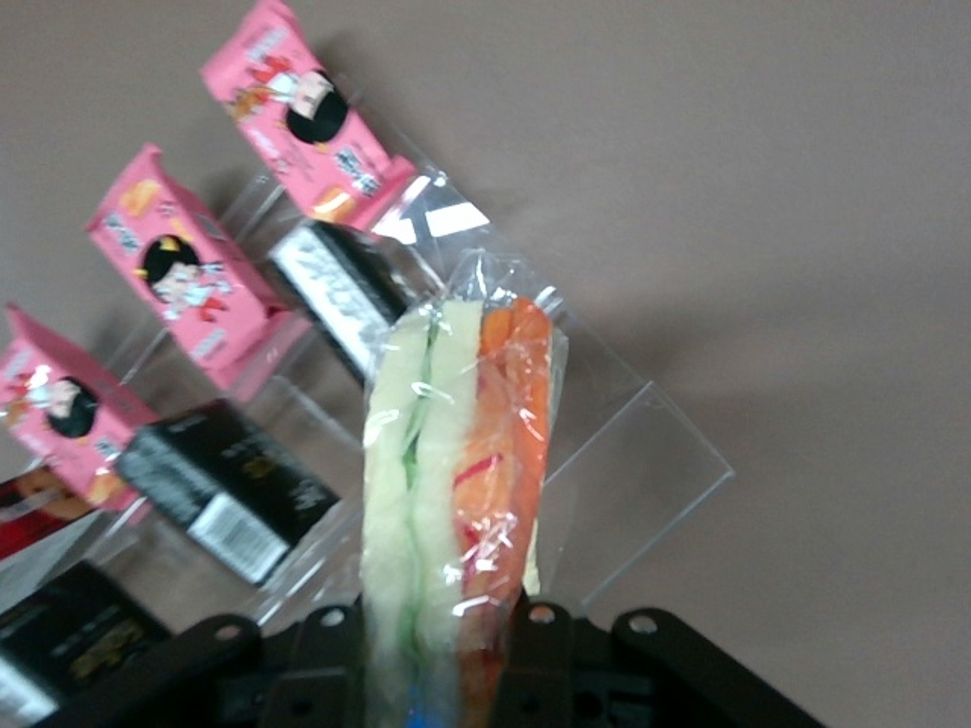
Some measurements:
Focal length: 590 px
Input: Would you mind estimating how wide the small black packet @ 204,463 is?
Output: 48 mm
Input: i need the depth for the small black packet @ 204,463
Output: 216 mm
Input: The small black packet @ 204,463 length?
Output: 69 mm
